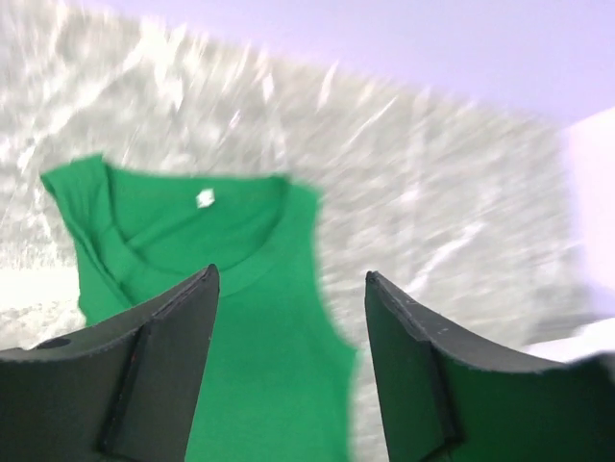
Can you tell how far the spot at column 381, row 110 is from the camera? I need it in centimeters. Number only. 49.2
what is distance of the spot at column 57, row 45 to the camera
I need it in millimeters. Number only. 331
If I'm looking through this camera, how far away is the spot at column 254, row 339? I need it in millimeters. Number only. 366
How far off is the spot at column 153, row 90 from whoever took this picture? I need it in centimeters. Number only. 36.2
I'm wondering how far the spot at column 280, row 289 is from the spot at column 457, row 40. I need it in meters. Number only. 0.350
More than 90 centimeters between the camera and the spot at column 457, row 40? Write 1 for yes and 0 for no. 0
